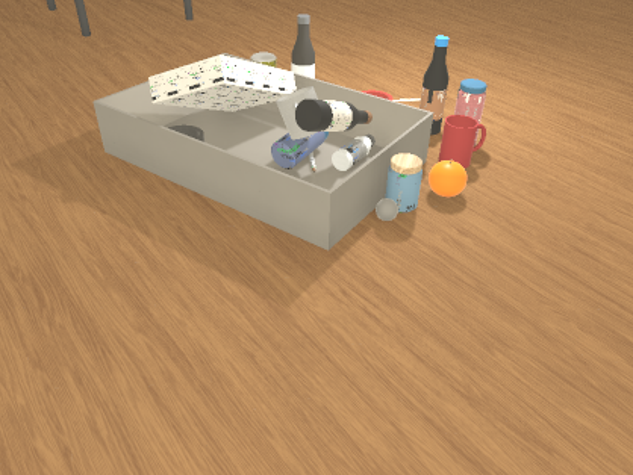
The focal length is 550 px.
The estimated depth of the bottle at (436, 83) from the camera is 125.5 cm.
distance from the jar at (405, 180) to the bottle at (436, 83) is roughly 36.9 cm
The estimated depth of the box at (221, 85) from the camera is 109.3 cm.
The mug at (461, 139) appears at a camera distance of 115.8 cm.
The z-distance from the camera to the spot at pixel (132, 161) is 118.7 cm.
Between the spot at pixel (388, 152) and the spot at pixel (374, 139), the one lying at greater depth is the spot at pixel (374, 139).
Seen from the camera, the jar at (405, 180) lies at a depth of 101.2 cm.
